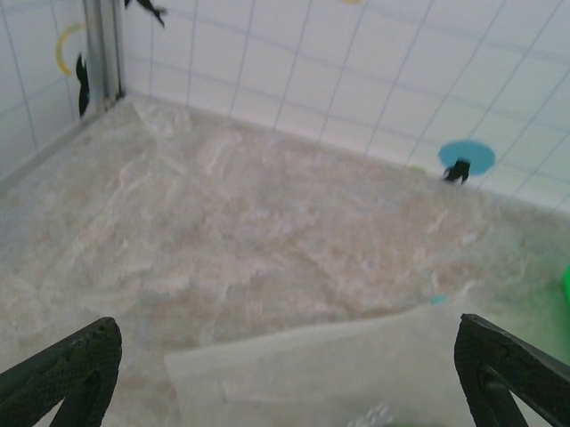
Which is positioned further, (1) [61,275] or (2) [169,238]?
(2) [169,238]

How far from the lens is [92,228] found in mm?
321

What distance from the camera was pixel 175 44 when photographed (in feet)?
1.650

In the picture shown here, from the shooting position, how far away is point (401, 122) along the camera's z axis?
20.95 inches

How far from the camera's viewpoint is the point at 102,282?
0.931 feet

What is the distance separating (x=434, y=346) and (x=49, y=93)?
526 mm

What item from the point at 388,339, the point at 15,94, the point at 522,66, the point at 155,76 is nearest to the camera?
the point at 388,339

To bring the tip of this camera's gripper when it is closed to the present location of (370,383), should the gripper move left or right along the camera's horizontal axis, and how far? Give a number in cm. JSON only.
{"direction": "right", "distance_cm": 6.6}

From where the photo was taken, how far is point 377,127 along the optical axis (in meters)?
0.543

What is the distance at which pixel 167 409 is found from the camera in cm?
22.7

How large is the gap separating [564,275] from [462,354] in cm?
43.7

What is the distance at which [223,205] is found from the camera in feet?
1.260

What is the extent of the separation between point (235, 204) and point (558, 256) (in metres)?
0.430

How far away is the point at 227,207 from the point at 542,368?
1.112 feet

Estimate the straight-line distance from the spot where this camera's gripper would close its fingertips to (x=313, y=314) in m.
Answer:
0.219

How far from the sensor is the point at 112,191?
36.1 cm

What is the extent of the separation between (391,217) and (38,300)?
1.215 ft

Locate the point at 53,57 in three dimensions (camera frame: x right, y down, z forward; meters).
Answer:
(-0.286, -0.196, 0.428)

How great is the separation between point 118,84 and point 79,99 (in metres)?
0.063

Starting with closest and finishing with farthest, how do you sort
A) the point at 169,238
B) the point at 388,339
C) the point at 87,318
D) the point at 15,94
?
the point at 87,318, the point at 388,339, the point at 169,238, the point at 15,94

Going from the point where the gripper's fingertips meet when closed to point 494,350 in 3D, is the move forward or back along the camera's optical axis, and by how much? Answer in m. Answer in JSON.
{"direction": "back", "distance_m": 0.018}

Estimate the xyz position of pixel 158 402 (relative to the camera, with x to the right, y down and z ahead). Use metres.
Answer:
(-0.083, 0.124, 0.229)

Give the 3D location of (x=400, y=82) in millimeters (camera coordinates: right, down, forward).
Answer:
(166, -190, 495)

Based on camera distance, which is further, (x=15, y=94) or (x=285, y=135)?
(x=285, y=135)

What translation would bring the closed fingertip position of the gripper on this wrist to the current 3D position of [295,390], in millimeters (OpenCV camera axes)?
(7, 96, 159)

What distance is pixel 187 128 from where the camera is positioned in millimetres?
483

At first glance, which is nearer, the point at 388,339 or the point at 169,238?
the point at 388,339
